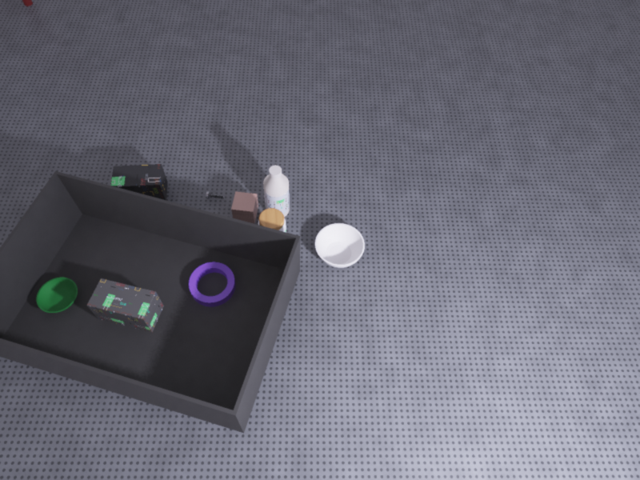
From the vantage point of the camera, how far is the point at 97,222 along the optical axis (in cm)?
131.0

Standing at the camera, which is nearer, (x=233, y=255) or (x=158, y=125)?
(x=233, y=255)

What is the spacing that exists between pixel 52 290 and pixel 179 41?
942mm

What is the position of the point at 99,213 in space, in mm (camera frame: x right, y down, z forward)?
(-562, -68, 1287)

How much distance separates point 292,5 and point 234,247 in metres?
1.048

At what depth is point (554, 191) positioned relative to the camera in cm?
142.7

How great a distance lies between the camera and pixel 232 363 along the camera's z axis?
3.716 ft

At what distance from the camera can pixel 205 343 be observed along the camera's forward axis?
1154 mm

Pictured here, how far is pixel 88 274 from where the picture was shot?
4.043ft

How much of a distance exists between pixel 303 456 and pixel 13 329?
71.9 centimetres

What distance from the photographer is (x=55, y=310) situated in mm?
1172

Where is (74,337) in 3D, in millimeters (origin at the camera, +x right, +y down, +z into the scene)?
(-560, 221, 1149)

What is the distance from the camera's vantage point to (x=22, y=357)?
1.041 meters

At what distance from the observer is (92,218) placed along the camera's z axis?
4.316 feet

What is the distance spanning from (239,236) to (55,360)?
0.452 meters

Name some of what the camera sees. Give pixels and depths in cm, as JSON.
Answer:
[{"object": "box", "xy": [142, 179], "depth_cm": 129.2}, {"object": "bottle", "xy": [277, 190], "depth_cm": 124.1}, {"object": "bowl", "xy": [57, 295], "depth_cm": 119.6}, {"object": "cube", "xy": [245, 206], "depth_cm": 128.9}]

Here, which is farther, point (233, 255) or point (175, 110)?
point (175, 110)
